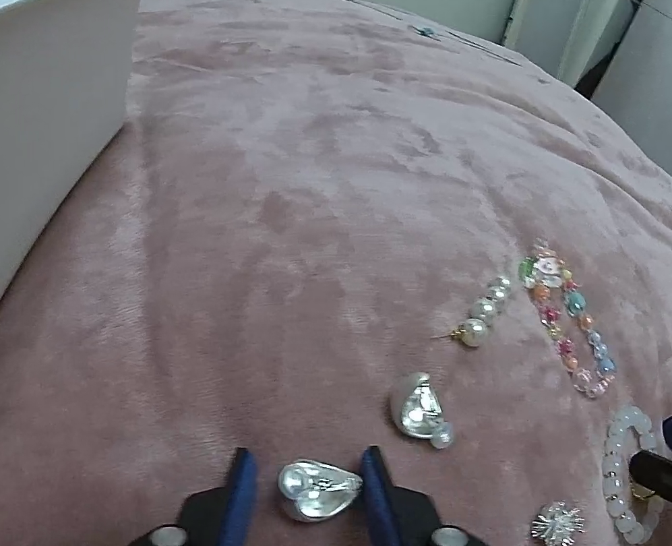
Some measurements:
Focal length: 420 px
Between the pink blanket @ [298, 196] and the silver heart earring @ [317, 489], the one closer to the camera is the silver heart earring.
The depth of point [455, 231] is 8.2 inches.
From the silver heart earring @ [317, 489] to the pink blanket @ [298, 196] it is 5.1 inches.
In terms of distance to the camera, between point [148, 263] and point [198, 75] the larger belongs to point [198, 75].
